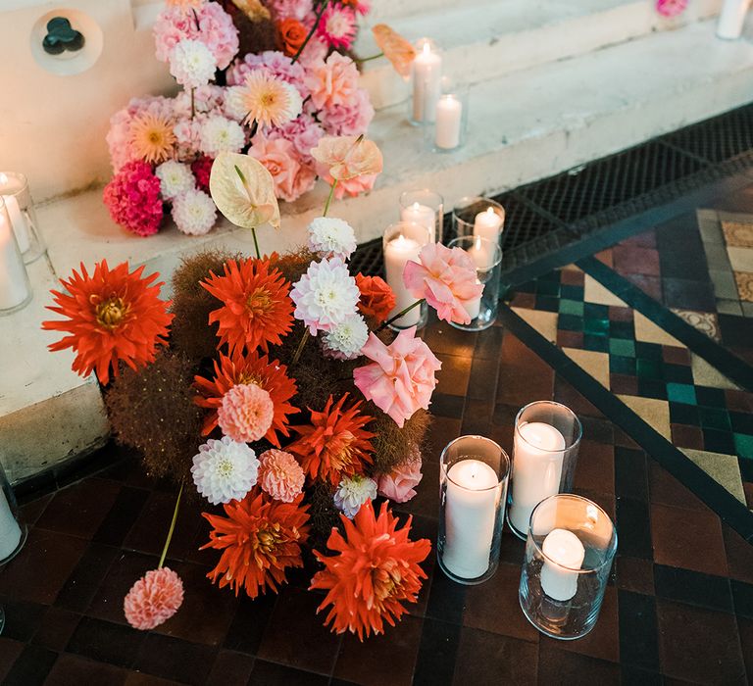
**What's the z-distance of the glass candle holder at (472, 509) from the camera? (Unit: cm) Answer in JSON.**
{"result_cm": 151.7}

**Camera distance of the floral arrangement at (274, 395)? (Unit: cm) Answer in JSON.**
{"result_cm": 152.0}

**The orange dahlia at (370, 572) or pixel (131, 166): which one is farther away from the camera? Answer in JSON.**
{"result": "pixel (131, 166)"}

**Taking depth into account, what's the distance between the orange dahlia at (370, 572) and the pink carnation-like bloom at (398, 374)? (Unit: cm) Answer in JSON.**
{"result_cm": 24.9}

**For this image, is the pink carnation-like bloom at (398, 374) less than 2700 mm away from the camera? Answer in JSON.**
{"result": true}

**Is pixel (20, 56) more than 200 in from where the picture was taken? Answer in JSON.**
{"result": false}

